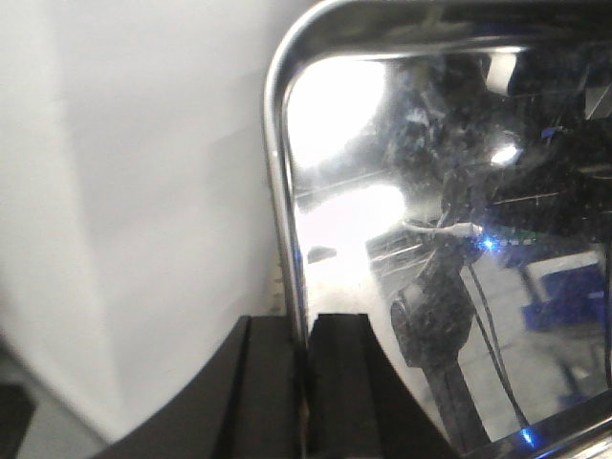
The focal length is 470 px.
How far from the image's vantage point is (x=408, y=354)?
0.18m

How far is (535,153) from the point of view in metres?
0.18

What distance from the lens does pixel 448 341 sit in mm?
179

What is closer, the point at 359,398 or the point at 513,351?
the point at 359,398

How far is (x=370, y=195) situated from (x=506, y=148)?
0.06m

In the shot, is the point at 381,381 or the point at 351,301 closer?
the point at 381,381

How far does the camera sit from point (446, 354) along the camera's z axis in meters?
0.18

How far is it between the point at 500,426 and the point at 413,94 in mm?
134

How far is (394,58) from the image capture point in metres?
0.16

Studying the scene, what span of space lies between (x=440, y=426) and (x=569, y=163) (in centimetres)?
11.2

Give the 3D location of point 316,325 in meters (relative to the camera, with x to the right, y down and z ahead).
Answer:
(0.005, 0.025, 0.102)

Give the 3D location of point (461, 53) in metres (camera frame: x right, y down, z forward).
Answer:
(0.058, -0.054, 0.166)

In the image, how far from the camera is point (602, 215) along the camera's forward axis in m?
0.19

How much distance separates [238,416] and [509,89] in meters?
0.15

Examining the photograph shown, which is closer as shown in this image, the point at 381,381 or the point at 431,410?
the point at 381,381

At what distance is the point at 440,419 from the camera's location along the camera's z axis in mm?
181

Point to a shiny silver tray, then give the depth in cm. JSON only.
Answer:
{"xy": [382, 191], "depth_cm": 16.5}

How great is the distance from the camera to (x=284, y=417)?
0.254 feet
